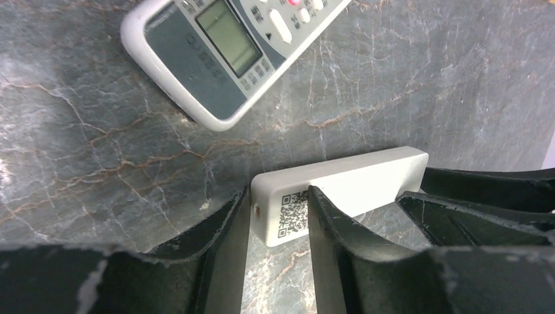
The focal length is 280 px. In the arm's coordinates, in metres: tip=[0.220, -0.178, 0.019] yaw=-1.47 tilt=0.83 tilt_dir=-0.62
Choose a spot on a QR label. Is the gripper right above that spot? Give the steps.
QR label: pixel (294, 214)
Going straight down, the gripper lands at: (278, 193)
Error right in the picture ~ 0.005 m
Error up in the picture ~ -0.011 m
Picture right, in the arm's axes = (cos(yaw), sin(yaw)) = (cos(-1.47), sin(-1.47)) = (0.101, -0.995)
Picture up, in the arm's axes = (-sin(yaw), cos(yaw)) = (0.995, 0.101)
Move = error right * picture right + error up * picture up = 0.005 * (0.101, -0.995) + (-0.011) * (0.995, 0.101) = (-0.010, -0.006) m
Goal = tip + move = (0.220, -0.178) + (-0.010, -0.006) = (0.210, -0.184) m
Distance to move = sqrt((-0.010)**2 + (-0.006)**2) = 0.012 m
Lined up (within 0.02 m)? 0.012 < 0.02, so yes
